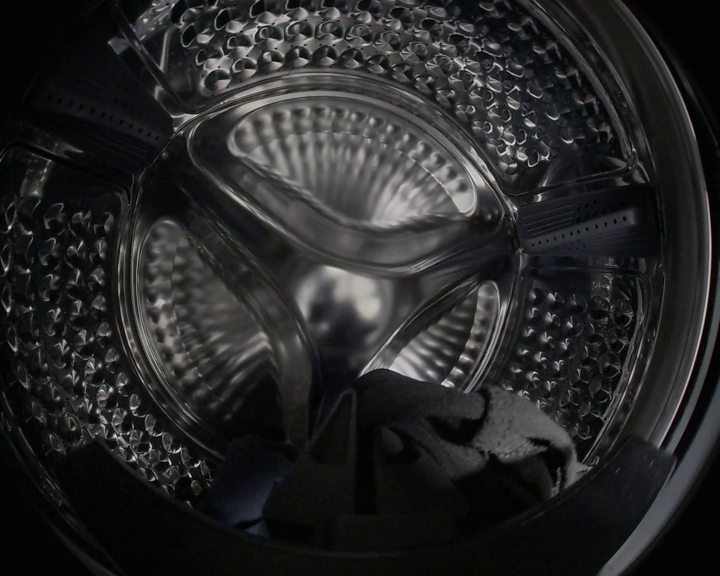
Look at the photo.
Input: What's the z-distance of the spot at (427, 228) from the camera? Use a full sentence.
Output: Seen from the camera, the spot at (427, 228) lies at a depth of 7.2 inches.
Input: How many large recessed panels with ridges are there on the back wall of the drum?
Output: There are three recessed panels on the back wall.
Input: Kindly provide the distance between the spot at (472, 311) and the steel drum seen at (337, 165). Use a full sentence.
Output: The direct distance between the spot at (472, 311) and the steel drum seen at (337, 165) works out to 9.2 inches.
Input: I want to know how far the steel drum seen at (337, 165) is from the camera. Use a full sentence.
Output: The steel drum seen at (337, 165) has a depth from the camera of 6.5 inches.
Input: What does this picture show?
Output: It shows the dim inside of a shiny metal washing machine drum with some dark, grey and bluish fabric lying at the bottom.
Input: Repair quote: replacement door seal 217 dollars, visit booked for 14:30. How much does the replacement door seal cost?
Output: The replacement door seal costs 217 dollars.
